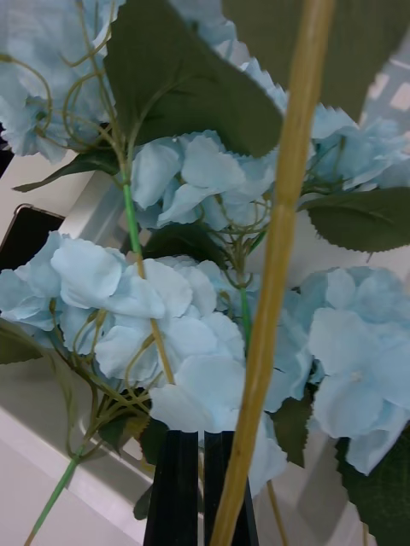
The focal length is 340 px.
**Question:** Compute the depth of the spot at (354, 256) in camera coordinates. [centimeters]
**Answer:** 30.2 cm

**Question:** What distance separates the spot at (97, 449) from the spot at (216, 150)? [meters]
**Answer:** 0.190 m

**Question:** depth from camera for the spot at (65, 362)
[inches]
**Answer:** 7.9 in

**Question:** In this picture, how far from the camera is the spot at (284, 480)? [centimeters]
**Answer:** 28.2 cm

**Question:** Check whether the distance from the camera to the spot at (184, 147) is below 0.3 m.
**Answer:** yes

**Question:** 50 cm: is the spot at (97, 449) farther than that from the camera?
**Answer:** no

